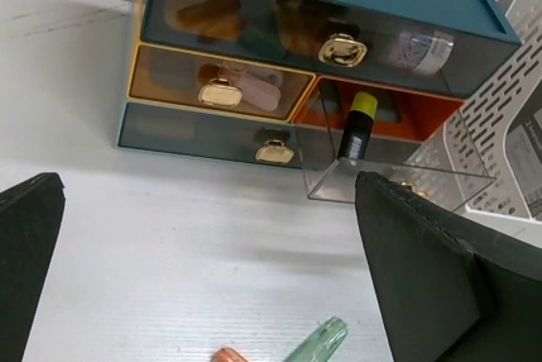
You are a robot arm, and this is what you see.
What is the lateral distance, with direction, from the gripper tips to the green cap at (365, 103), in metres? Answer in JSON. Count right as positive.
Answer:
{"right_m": 0.156}
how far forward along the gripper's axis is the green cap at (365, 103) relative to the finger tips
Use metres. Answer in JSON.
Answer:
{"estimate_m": 0.268}
